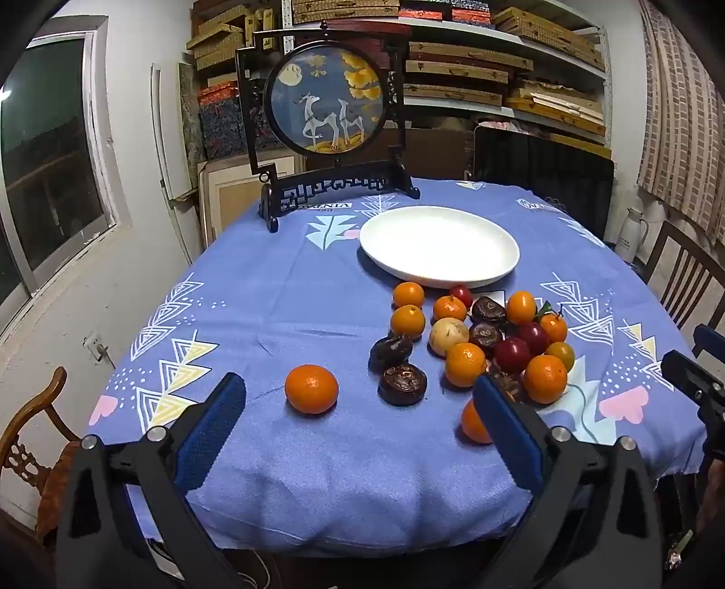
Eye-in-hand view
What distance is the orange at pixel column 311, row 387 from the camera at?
213 mm
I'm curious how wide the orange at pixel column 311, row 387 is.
44 mm
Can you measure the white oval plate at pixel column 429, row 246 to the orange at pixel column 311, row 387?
331 mm
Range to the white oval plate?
456 mm
